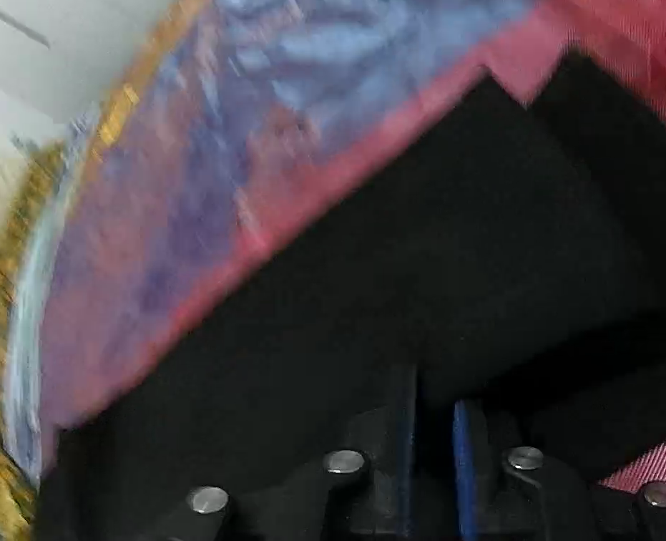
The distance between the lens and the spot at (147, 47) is 114cm.
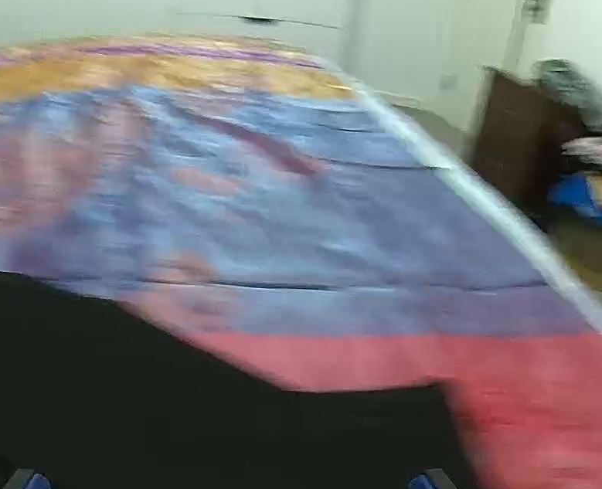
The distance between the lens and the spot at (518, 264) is 49cm.
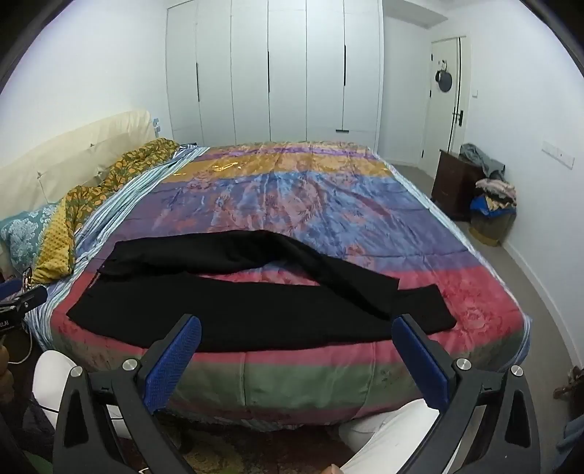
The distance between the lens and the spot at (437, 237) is 63cm.
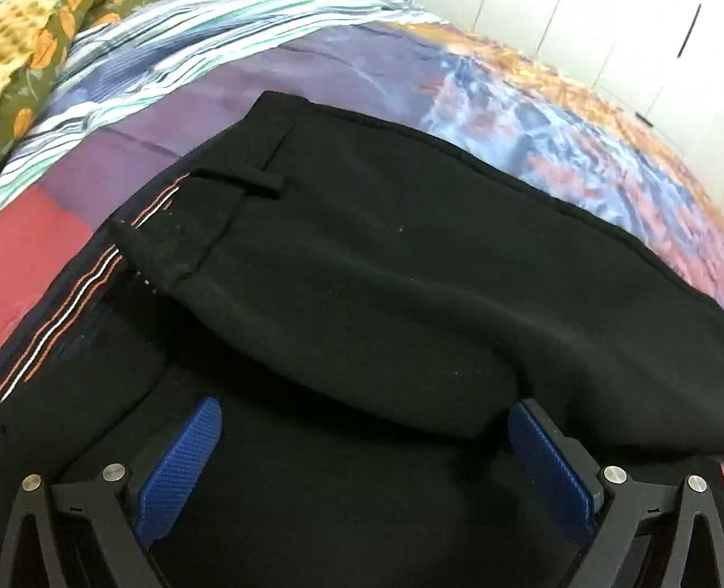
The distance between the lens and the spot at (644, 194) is 34cm.
